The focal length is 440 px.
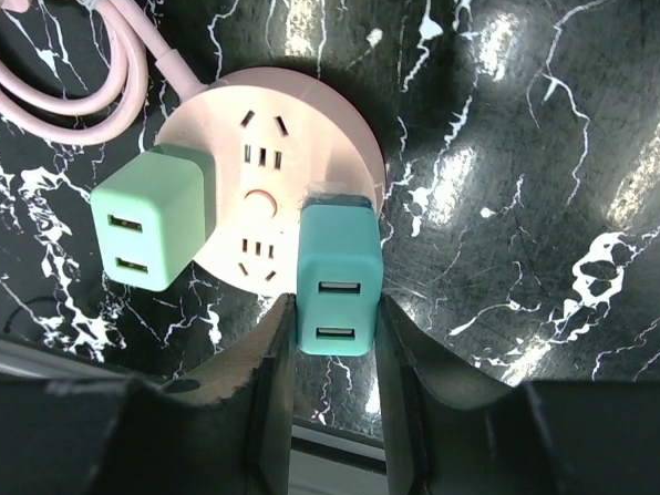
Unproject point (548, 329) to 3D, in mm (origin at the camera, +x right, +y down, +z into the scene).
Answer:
(116, 44, 226)

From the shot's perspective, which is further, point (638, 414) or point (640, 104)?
point (640, 104)

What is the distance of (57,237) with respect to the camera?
264 mm

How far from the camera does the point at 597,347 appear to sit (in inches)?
8.90

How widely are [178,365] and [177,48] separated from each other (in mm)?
216

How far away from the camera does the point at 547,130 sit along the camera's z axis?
0.17 meters

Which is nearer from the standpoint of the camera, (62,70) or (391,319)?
(391,319)

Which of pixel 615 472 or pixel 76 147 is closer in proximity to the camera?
pixel 615 472

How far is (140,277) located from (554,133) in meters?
0.17

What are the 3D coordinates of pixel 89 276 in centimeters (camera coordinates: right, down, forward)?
(-15.3, 1.8, 27.8)

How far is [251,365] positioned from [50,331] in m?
0.30

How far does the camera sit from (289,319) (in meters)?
0.12

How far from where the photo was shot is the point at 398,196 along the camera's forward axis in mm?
202

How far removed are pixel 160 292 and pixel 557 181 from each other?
0.23m

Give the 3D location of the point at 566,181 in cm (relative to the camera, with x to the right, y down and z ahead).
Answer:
(10.1, -2.8, 18.1)

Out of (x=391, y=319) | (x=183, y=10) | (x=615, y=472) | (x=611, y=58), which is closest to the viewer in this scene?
(x=615, y=472)

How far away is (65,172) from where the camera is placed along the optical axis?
23.5 cm

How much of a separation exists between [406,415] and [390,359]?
0.156 ft

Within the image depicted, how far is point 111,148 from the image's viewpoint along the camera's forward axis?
0.22 meters

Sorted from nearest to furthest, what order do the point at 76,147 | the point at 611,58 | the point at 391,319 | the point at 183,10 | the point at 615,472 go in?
1. the point at 615,472
2. the point at 391,319
3. the point at 611,58
4. the point at 183,10
5. the point at 76,147

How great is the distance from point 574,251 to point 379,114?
0.364 feet

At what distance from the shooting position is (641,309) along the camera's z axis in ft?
0.68

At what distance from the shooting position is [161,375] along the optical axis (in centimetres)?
32.3
